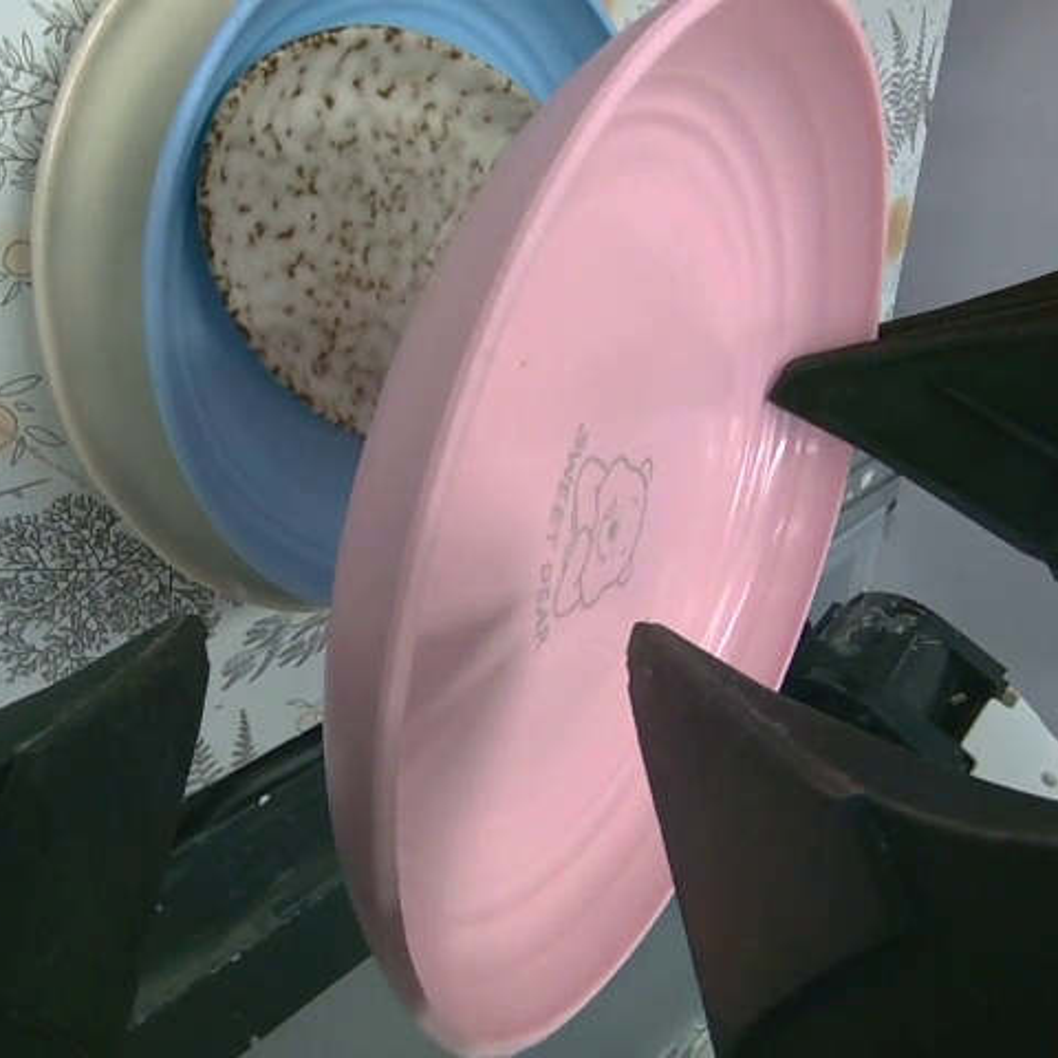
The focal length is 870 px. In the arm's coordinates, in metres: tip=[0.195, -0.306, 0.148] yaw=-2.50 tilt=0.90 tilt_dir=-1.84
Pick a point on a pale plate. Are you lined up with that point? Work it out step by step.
Pale plate: pixel (139, 54)
Going straight down, the gripper lands at: (415, 641)
Error right in the picture ≈ 0.017 m (measured in the arm's xy plane; from this camera angle, the point appears left of the landing spot)
Error up in the picture ≈ 0.102 m
Picture right, in the arm's axes = (cos(yaw), sin(yaw)) = (cos(-2.50), sin(-2.50)) = (-0.801, -0.598)
Picture up, in the arm's axes = (-sin(yaw), cos(yaw)) = (0.598, -0.801)
Move = error right · picture right + error up · picture up = 0.017 · (-0.801, -0.598) + 0.102 · (0.598, -0.801) = (0.047, -0.092) m
New position = tip + move = (0.195, -0.306) + (0.047, -0.092) = (0.242, -0.398) m
Length of the move = √(0.047² + (-0.092)²) = 0.103 m
Lined up (within 0.02 m)? 0.103 ≥ 0.02, so no
